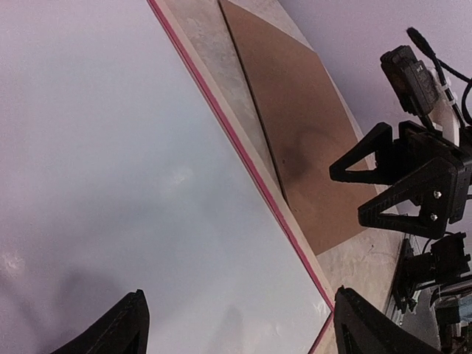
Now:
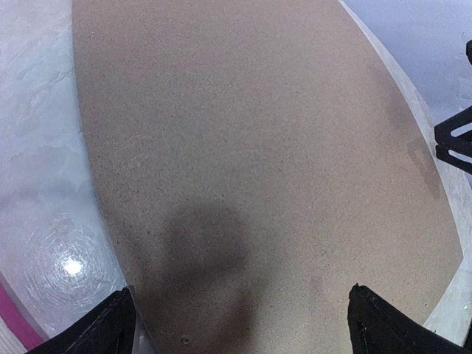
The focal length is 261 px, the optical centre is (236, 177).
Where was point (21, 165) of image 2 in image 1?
[225, 77]
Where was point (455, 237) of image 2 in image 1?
hidden
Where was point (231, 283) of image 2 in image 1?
[294, 151]
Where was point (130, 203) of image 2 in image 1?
[266, 110]
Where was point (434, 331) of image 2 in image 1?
[373, 245]
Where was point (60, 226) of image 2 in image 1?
[243, 105]
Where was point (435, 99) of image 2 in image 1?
hidden
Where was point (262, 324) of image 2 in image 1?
[304, 172]
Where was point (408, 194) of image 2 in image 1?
hidden
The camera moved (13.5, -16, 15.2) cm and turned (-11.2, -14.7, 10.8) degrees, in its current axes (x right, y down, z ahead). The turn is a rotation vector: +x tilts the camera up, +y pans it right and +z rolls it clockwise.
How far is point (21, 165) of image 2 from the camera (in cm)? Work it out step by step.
In image 1: (225, 77)
Lens distortion: too large to triangulate
Estimated depth ≈ 9.7 cm
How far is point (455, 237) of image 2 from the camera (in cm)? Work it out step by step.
In image 1: hidden, so can't triangulate
Estimated depth ≈ 21.8 cm
